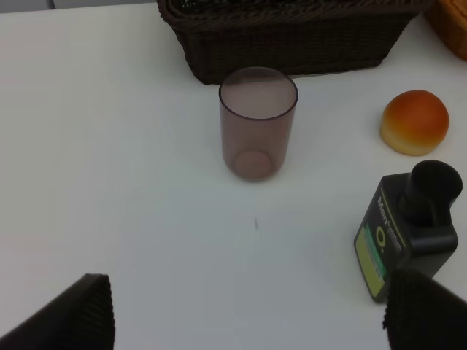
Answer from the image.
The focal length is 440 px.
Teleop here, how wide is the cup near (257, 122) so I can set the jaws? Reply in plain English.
The width across the cup near (257, 122) works out to 62 mm.
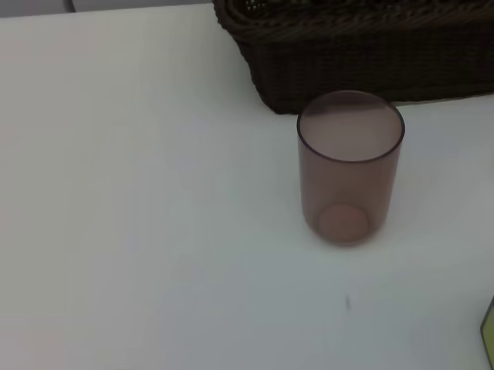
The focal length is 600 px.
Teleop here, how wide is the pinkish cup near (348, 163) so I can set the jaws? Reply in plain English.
The width across the pinkish cup near (348, 163) works out to 61 mm.
